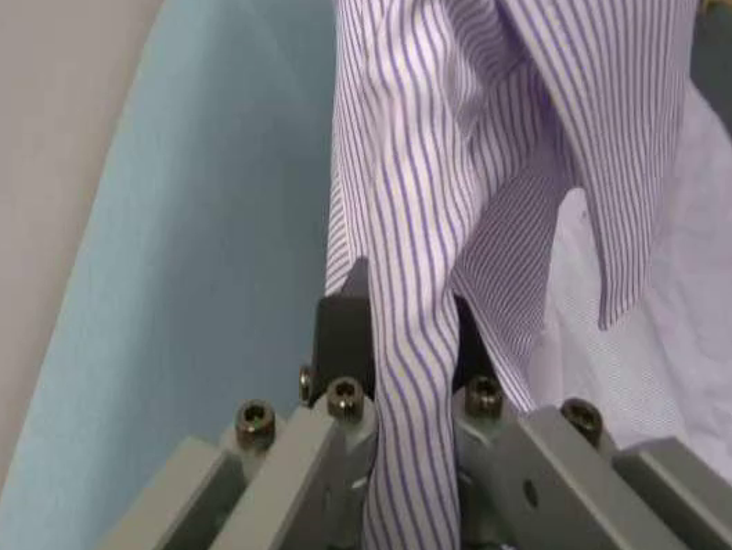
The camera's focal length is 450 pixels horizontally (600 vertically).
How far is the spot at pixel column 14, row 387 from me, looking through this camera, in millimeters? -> Around 372 mm.
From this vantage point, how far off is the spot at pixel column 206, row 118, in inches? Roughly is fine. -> The spot at pixel column 206, row 118 sits about 22 in away.
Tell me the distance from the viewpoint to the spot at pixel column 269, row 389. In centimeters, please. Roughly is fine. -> Close to 56 cm.
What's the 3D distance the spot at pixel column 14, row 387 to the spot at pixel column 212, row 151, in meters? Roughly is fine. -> I get 0.28 m.
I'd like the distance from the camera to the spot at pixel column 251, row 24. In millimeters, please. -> The camera is 650 mm from the spot at pixel column 251, row 24.
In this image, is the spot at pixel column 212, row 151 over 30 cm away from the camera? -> yes
